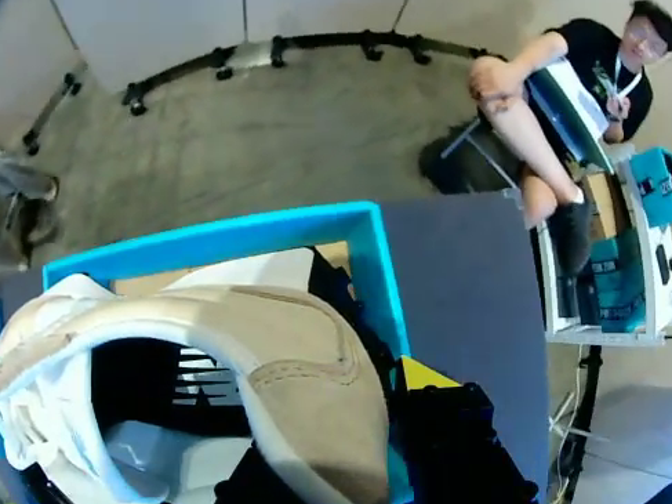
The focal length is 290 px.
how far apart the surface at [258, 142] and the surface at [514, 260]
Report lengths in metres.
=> A straight line from the surface at [258, 142] to the surface at [514, 260] would be 1.135 metres long.
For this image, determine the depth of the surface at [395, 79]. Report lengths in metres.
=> The surface at [395, 79] sits 1.380 metres from the camera.
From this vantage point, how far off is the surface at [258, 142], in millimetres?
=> The camera sees the surface at [258, 142] at a depth of 1207 millimetres.
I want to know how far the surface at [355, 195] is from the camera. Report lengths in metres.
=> The surface at [355, 195] sits 1.216 metres from the camera.
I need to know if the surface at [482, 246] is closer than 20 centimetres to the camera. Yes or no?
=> No.
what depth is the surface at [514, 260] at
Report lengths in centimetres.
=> From where the picture was taken, the surface at [514, 260] is about 41.8 centimetres away.
